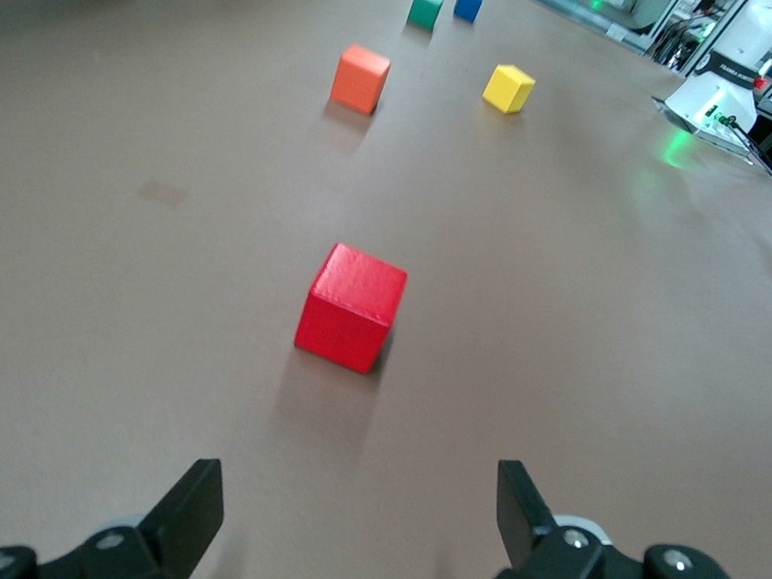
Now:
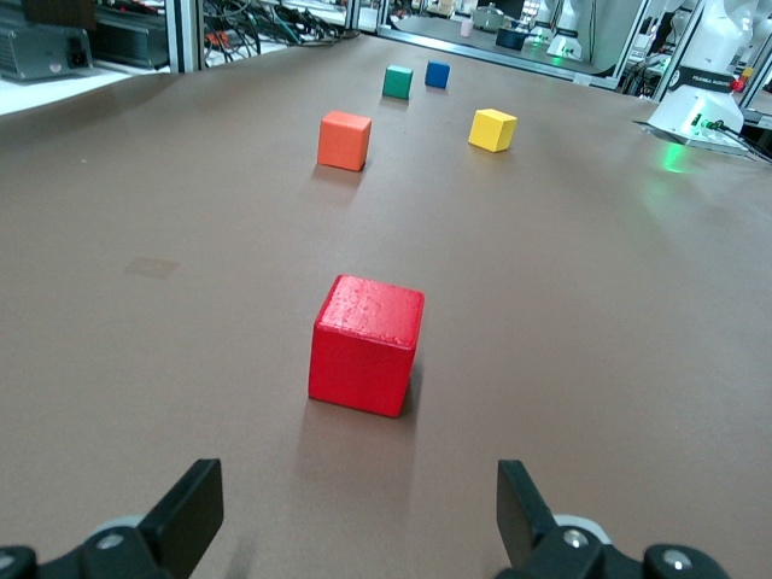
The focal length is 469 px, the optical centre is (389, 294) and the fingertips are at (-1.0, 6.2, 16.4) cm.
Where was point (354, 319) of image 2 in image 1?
[343, 290]
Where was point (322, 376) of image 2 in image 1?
[309, 332]
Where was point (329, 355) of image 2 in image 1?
[318, 317]
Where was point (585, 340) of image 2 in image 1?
[545, 326]
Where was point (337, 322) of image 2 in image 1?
[328, 291]
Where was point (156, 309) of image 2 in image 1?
[165, 240]
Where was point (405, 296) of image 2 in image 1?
[391, 274]
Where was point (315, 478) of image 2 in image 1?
[292, 416]
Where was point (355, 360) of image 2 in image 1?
[339, 325]
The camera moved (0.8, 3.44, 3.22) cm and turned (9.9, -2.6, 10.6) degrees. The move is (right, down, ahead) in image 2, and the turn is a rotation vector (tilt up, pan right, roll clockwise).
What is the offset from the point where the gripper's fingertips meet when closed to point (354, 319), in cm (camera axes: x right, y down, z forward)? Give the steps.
Same point in image 1: (343, 290)
Lens distortion: small
Corrected for the turn = (343, 290) rotated by (-9.9, 2.6, -10.6) degrees = (371, 378)
Disparity in y = 378 - 319 = 59 px
Pixels from centre = 378 - 294 = 84 px
Depth = (focal length × move down - pixels from centre × move ahead) / disparity = (469 × 3.44 - 84 × 3.22) / 59 = (1613.36 - 270.48) / 59 = 1342.88 / 59 = 22.8 cm
Right of the camera = (x - centre x) × depth / focal length = (354 - 389) × 22.8 / 469 = -1.7 cm
Down from the camera = (y - centre y) × depth / focal length = (319 - 294) × 22.8 / 469 = 1.2 cm
Offset = (right, down, depth) - fingertips = (-1.7, 1.2, 22.8) - (-1.0, 6.2, 16.4) = (-0.7, -5.0, 6.4) cm
Would the fingertips close on that exact spot? no
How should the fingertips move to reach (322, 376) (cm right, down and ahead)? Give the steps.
Same point in image 1: (309, 332)
Lens distortion: small
Corrected for the turn = (309, 332) rotated by (-9.9, 2.6, -10.6) degrees = (345, 427)
Disparity in y = 427 - 376 = 51 px
Pixels from centre = 427 - 294 = 133 px
Depth = (focal length × move down - pixels from centre × move ahead) / disparity = (469 × 3.44 - 133 × 3.22) / 51 = (1613.36 - 428.26) / 51 = 1185.1 / 51 = 23.2 cm
Right of the camera = (x - centre x) × depth / focal length = (322 - 389) × 23.2 / 469 = -3.3 cm
Down from the camera = (y - centre y) × depth / focal length = (376 - 294) × 23.2 / 469 = 4.1 cm
Offset = (right, down, depth) - fingertips = (-3.3, 4.1, 23.2) - (-1.0, 6.2, 16.4) = (-2.3, -2.1, 6.8) cm
Would the fingertips close on that exact spot? no
